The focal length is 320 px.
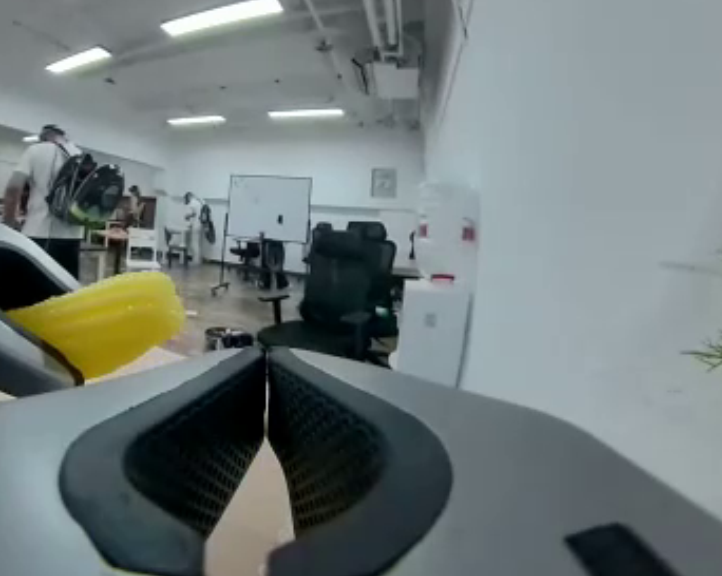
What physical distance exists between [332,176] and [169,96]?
3.376 meters

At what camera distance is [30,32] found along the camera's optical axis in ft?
6.052

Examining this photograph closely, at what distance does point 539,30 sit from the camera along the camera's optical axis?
0.599 metres

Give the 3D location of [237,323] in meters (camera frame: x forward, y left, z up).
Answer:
(3.321, 1.294, -0.430)

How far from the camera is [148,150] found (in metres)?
4.316

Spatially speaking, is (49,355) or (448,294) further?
(448,294)

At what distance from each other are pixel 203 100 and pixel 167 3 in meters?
2.367

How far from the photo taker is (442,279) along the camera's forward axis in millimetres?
1568

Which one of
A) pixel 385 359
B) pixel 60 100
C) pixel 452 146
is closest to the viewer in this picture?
pixel 452 146

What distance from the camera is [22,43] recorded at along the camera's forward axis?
195.8 cm

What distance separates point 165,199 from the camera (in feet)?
15.434

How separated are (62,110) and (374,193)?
5399 mm

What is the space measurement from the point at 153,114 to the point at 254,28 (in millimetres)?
2866

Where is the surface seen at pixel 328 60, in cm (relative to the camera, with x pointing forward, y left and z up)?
(354.4, 30.5, 301.8)

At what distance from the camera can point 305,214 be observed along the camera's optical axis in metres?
4.157

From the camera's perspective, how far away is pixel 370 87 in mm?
3491

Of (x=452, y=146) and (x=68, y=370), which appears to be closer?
(x=68, y=370)

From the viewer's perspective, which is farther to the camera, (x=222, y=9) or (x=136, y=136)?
(x=136, y=136)

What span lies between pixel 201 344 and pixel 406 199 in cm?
367.3

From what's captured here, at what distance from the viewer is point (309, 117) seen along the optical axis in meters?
4.586

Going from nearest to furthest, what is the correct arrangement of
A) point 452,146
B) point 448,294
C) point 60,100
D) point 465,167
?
1. point 448,294
2. point 465,167
3. point 452,146
4. point 60,100

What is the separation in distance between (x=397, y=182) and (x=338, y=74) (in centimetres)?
191.7

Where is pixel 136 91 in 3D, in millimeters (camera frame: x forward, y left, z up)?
(3851, 3840, 3276)
